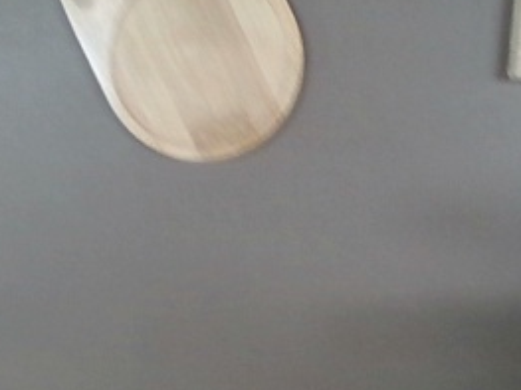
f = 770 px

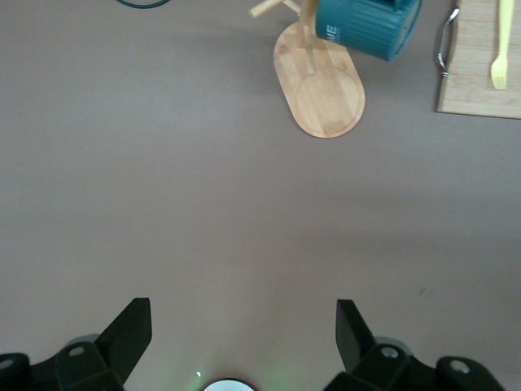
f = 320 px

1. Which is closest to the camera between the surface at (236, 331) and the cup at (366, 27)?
the cup at (366, 27)
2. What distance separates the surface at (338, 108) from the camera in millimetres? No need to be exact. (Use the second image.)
590 millimeters
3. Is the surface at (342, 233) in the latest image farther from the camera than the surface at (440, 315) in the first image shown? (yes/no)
yes
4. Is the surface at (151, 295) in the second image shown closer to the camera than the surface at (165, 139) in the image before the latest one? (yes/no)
no
